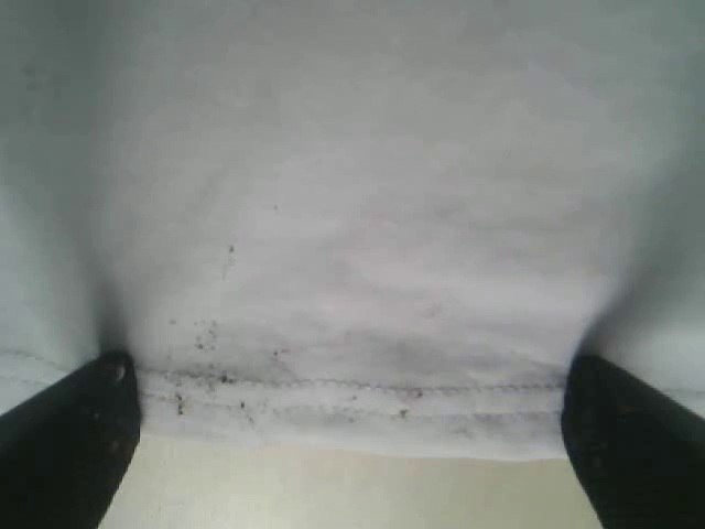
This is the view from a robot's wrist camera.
Prompt: please estimate depth for the surface at [187, 377]
Answer in cm. Leave out the unit.
Response: 11.7

Prompt: please estimate depth for the surface at [589, 121]
Answer in cm. Leave out the unit.
Response: 9.3

Prompt: please estimate depth for the surface at [637, 302]
Answer in cm. Leave out the unit.
Response: 10.8

Prompt: please estimate depth for the surface at [687, 60]
Answer in cm. Leave out the unit.
Response: 8.9

Prompt: please estimate depth for the surface at [241, 249]
Answer in cm. Leave out the unit.
Response: 10.5

Prompt: please estimate depth for the surface at [114, 173]
Answer in cm. Leave out the unit.
Response: 10.0

Prompt: What depth does the camera see the surface at [138, 180] at in cm? Leave out the unit.
Response: 10.0

